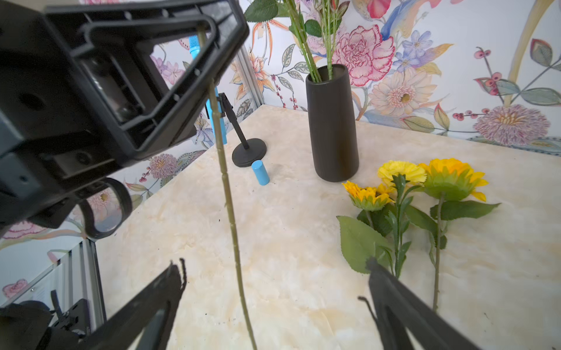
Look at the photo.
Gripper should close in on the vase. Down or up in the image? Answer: Up
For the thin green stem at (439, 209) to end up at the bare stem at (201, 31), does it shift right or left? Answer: Left
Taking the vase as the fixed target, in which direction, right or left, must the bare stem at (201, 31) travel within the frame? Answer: Right
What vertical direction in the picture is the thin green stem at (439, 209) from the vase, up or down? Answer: Down
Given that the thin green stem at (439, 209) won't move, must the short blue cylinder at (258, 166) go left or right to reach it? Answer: Right
